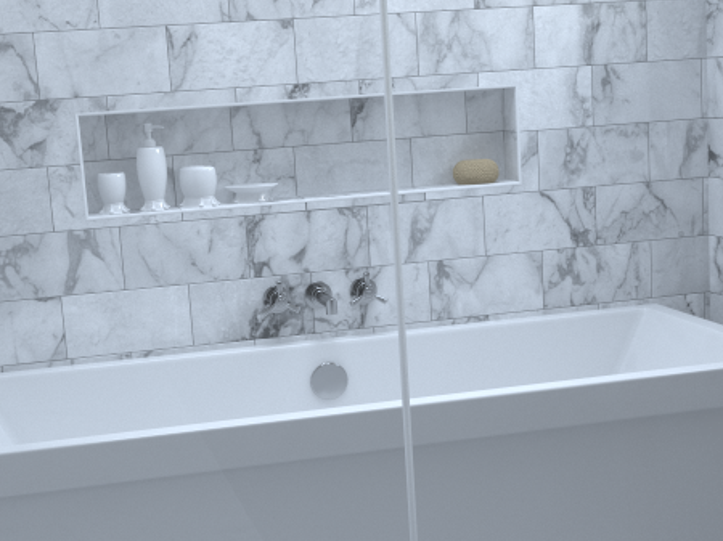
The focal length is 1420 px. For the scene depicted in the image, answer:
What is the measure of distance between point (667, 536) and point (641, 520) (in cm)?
9

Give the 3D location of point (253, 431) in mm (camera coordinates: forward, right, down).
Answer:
(4424, -338, 502)

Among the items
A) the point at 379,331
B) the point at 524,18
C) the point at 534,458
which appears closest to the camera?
the point at 534,458

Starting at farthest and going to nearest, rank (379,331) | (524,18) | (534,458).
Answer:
(524,18)
(379,331)
(534,458)

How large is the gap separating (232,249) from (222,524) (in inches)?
51.3

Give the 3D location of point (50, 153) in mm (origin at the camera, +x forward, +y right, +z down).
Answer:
(5473, -1183, -444)

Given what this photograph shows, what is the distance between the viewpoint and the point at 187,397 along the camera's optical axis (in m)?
5.15

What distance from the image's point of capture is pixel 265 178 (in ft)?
18.1

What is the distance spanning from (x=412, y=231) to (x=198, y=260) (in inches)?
31.7

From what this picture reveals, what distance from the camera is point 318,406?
5107mm

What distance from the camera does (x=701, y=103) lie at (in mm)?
5523

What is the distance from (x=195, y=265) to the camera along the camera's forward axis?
5.33 metres

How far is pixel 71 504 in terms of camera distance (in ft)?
14.6

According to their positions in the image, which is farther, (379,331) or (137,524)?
(379,331)

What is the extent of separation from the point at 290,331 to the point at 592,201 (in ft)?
4.06

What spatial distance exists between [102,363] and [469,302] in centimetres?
137

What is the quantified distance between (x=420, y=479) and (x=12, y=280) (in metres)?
1.90

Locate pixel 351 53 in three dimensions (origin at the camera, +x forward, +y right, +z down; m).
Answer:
(5.54, -0.04, -0.83)

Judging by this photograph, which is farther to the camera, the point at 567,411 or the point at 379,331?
the point at 379,331

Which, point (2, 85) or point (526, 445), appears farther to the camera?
point (2, 85)

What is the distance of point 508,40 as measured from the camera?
5554 millimetres

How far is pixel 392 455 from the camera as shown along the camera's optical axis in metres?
4.38

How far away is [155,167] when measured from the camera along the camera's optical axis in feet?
17.9
